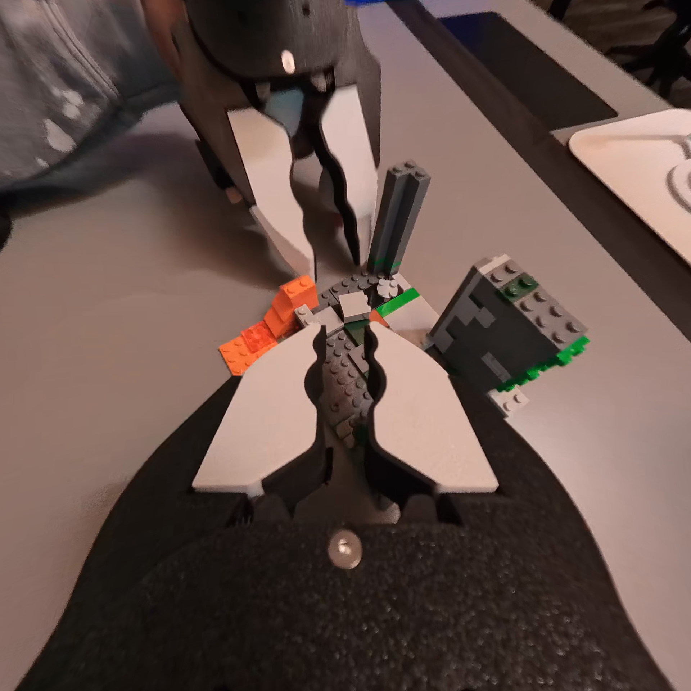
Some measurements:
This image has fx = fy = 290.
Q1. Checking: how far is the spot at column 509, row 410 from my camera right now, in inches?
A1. 6.2 in

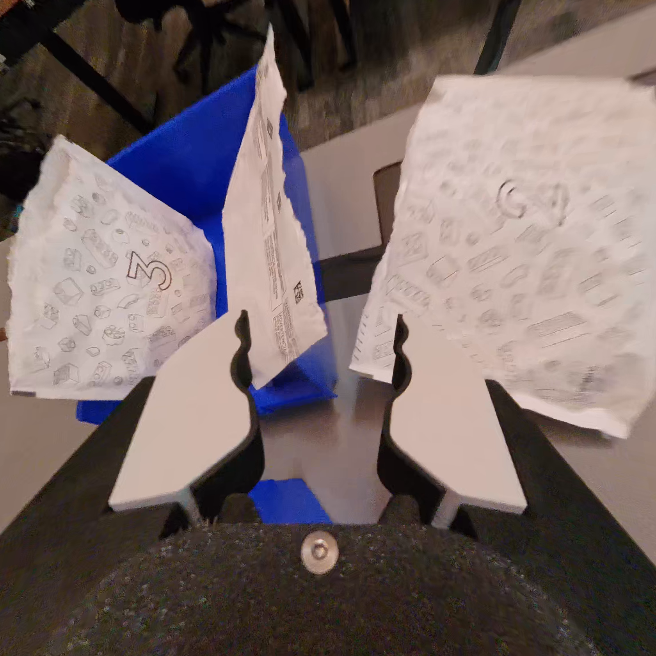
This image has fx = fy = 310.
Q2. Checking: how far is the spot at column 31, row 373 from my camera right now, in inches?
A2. 8.1 in

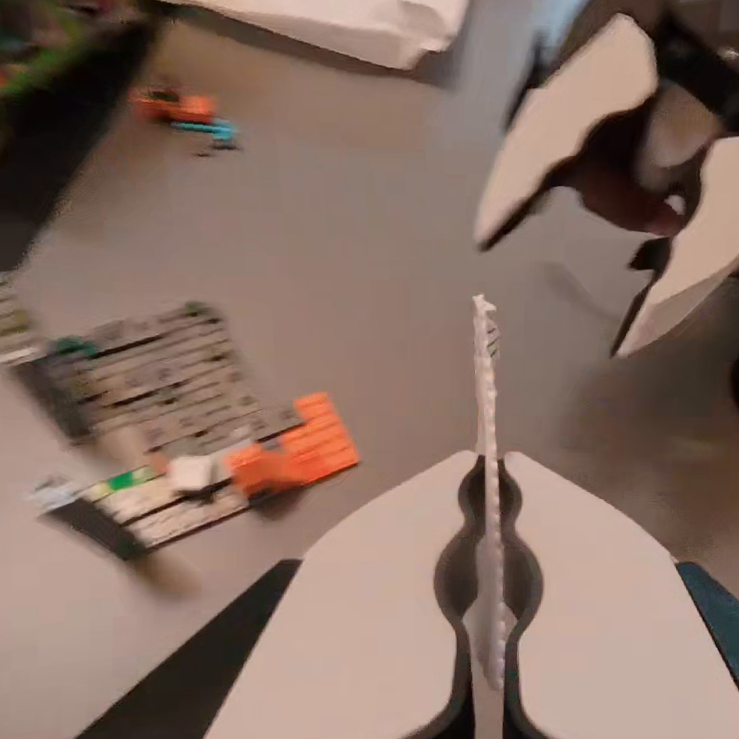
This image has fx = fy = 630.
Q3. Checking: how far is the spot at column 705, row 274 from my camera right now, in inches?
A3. 8.4 in

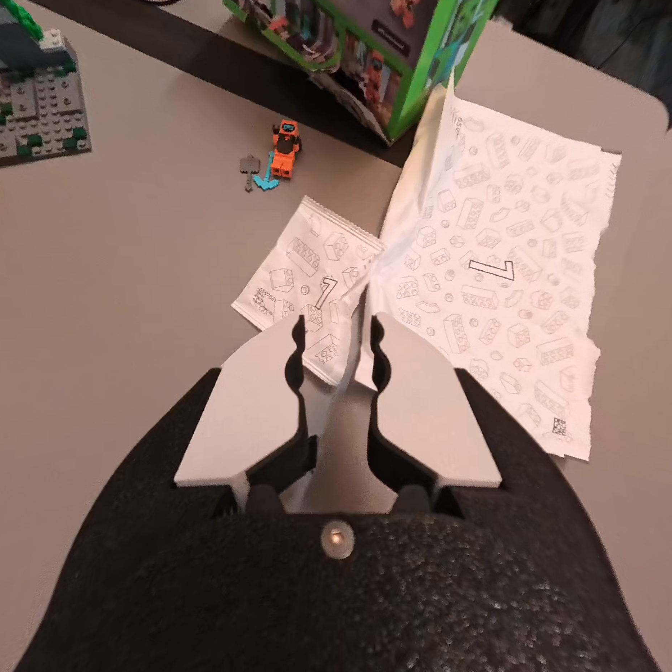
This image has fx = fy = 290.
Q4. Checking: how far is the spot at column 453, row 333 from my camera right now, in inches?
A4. 8.7 in

